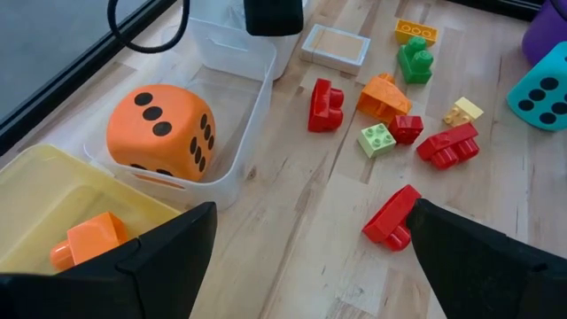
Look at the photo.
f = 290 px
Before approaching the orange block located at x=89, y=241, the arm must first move 19 cm to the left and 10 cm down.
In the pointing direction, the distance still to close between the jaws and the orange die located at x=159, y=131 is 15 cm.
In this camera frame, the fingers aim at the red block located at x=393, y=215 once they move down.
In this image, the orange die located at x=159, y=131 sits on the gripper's left.
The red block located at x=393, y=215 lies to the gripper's right.
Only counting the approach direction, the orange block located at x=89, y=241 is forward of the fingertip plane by 12 cm.
